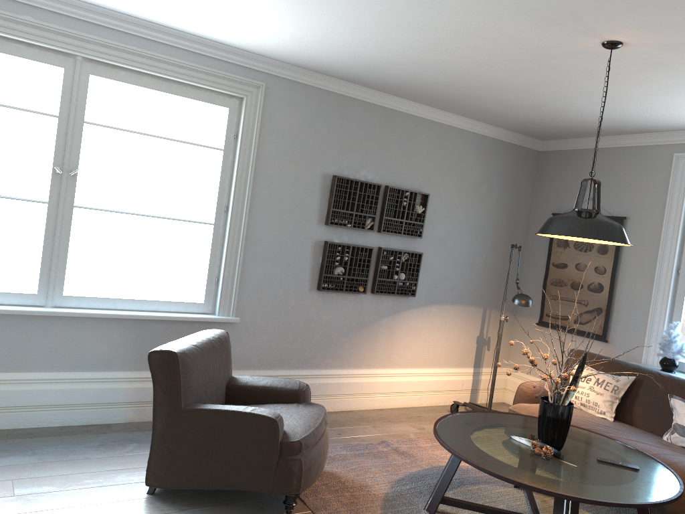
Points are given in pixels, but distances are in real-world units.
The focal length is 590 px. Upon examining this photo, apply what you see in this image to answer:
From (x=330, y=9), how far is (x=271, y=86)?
134cm

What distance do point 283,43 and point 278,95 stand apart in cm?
60

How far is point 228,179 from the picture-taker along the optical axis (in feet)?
14.7

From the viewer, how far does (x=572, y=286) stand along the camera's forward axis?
5650mm

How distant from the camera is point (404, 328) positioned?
5466 mm

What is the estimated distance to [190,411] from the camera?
3092 millimetres

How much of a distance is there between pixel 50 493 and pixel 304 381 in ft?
7.32

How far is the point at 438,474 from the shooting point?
3904 millimetres

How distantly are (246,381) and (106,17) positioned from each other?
2.52 m

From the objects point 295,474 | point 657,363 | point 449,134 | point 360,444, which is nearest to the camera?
point 295,474

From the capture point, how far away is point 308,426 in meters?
3.25

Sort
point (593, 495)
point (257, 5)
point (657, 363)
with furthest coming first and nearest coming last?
point (657, 363), point (257, 5), point (593, 495)

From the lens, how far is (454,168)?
18.3 ft

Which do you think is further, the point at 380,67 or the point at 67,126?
the point at 380,67

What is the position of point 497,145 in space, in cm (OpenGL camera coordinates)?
(153, 106, -586)

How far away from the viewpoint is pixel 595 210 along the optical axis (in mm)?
3187

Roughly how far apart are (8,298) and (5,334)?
0.22 meters

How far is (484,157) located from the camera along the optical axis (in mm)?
5784

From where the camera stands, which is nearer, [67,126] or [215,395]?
[215,395]

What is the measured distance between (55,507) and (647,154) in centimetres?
513

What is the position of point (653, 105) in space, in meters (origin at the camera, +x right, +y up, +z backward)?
(2.24, 1.06, -4.27)

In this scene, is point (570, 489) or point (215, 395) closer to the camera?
point (570, 489)

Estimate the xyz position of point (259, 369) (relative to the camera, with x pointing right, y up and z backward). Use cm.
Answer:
(-66, -93, -472)
